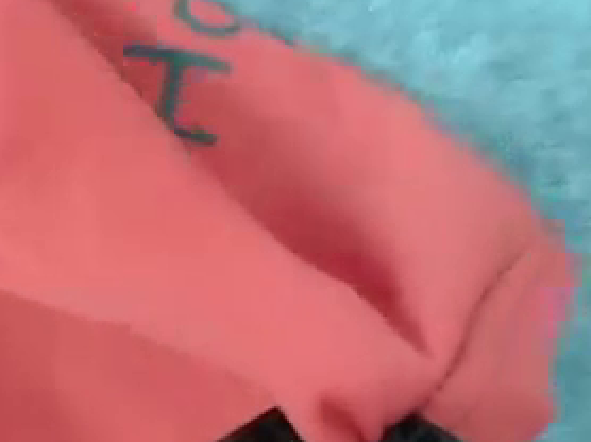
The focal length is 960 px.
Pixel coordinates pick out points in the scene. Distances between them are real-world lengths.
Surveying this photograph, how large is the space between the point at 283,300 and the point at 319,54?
0.065 m

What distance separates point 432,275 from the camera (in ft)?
0.549

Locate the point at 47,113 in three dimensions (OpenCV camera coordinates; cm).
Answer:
(-3.8, -1.6, 15.4)

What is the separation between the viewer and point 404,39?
0.197 m

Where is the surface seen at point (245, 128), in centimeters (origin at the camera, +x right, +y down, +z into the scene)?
(-0.9, -1.6, 17.3)

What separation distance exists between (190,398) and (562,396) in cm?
9.3

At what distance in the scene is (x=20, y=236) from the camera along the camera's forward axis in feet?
0.513

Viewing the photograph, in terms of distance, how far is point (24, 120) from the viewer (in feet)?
0.505

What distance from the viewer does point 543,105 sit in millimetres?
207

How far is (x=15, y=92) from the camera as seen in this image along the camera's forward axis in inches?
6.05

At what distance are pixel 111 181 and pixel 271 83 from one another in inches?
1.43

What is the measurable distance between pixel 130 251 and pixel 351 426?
4.6cm

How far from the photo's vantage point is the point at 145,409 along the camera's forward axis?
6.76 inches

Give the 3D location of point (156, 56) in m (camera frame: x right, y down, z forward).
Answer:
(-0.024, -0.028, 0.172)

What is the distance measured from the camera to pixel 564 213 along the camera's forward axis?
8.34 inches

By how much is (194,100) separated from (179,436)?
0.059 metres

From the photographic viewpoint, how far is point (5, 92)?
0.153 meters
